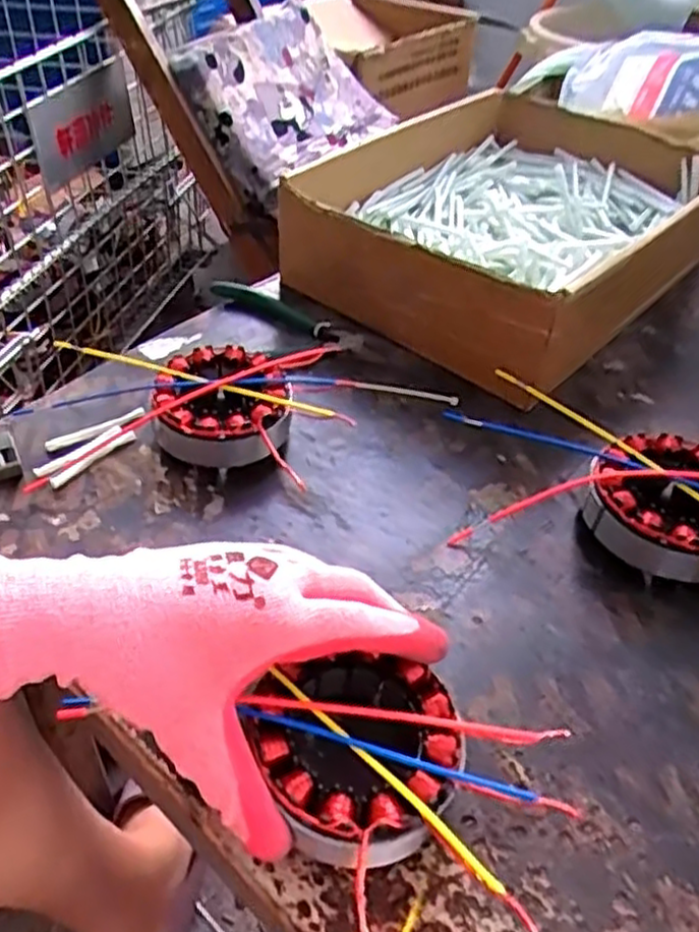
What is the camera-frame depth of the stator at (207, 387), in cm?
47.0
